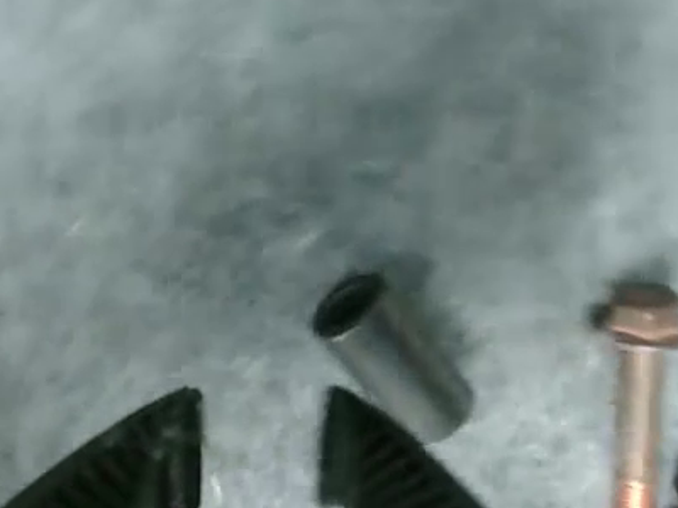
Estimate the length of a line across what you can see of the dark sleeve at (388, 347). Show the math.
Physical span ≈ 3.9 cm
Edge pixels: (335, 284), (456, 429)
Span in pixels = sqrt((456 - 335)^2 + (429 - 284)^2) = 189 px
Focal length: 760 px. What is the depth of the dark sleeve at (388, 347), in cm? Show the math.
Distance = focal length * physical span / span in pixels = 760 * 3.9 / 189 = 15.7 cm
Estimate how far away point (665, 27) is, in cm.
16.4
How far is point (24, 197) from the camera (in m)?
0.137
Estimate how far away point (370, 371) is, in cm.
15.2
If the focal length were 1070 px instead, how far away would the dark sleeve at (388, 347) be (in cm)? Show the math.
Distance = focal length * physical span / span in pixels = 1070 * 3.9 / 189 = 22.1 cm
